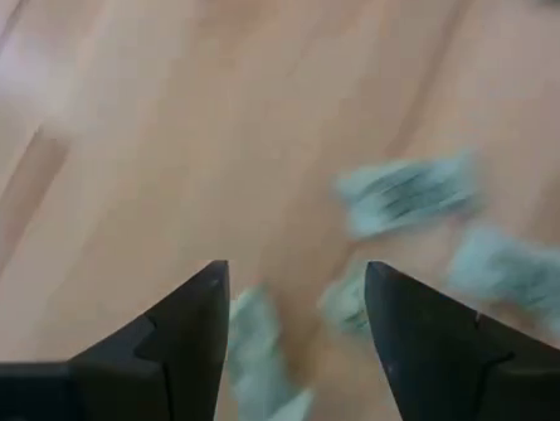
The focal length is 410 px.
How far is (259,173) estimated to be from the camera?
17.7 cm

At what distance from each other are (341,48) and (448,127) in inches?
2.25

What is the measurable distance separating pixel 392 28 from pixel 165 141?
112 millimetres

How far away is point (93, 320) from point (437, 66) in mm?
185

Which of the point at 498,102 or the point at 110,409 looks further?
the point at 498,102

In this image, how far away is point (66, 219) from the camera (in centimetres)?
18.7

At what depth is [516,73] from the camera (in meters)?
0.17

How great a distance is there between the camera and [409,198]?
0.533 ft

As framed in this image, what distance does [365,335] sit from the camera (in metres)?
0.16

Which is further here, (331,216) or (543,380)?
(331,216)

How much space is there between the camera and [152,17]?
19.5cm

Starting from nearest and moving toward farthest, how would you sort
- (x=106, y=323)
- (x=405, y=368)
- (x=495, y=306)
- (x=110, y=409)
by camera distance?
(x=110, y=409) → (x=405, y=368) → (x=495, y=306) → (x=106, y=323)

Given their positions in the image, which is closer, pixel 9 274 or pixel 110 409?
pixel 110 409

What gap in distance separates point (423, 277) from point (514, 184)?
0.05 meters

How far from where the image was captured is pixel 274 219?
0.17 meters

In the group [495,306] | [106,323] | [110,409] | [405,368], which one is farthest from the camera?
[106,323]

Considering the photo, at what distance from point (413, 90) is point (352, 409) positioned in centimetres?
13.1

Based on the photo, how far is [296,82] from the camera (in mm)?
180

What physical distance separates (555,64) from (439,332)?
149 mm

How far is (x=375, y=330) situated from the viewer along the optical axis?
9.9 cm

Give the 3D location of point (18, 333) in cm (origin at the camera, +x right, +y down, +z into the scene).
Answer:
(-12.2, 5.7, 18.2)

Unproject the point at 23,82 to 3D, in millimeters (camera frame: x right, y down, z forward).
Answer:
(-132, -66, 201)

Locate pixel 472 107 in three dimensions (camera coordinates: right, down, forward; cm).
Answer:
(7.8, -4.2, 16.8)
